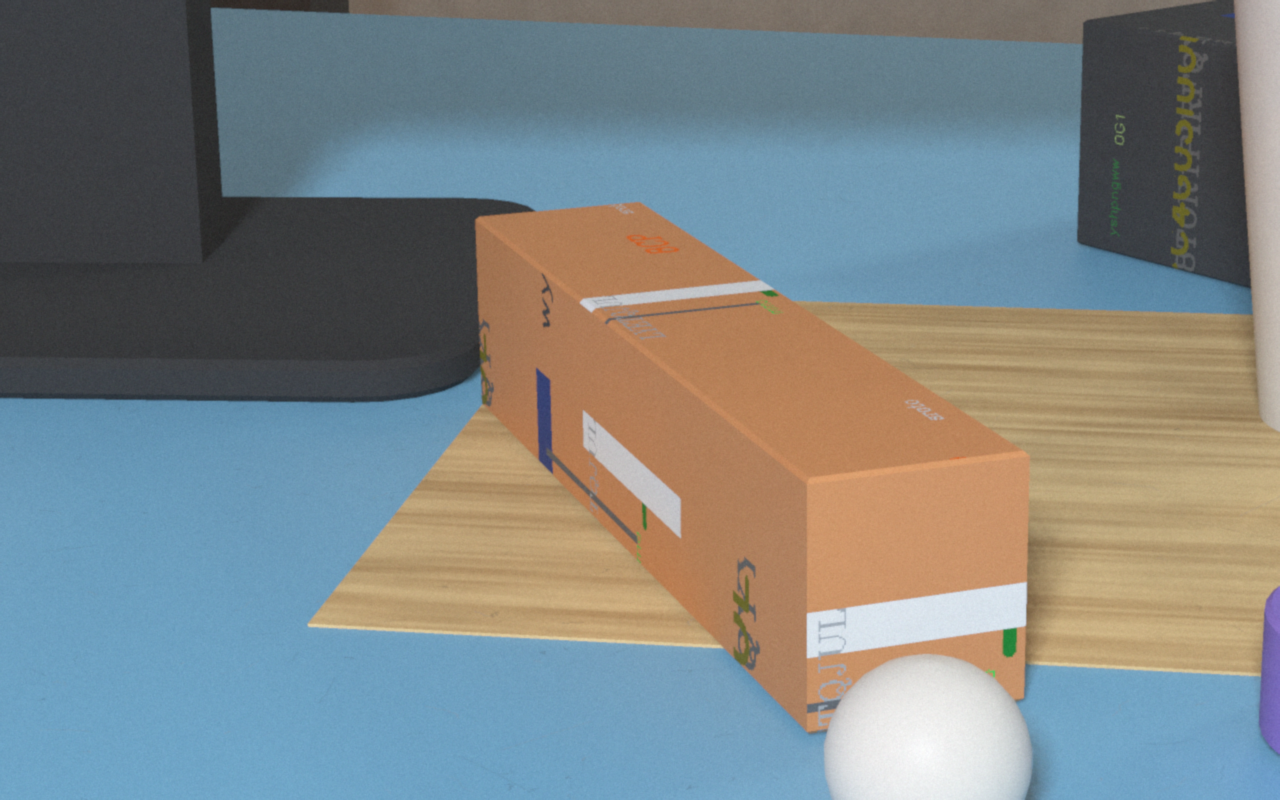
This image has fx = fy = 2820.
From the lens, the box at (753, 455) is about 0.469 meters away.
From the lens, point (1033, 568) is about 0.532 meters away.
From the lens, point (780, 414) is about 0.480 meters away.
